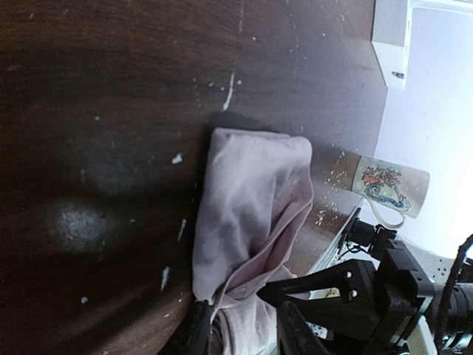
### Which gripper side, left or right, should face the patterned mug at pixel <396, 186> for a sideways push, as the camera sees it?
right

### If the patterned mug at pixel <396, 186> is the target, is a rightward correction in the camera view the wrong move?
no

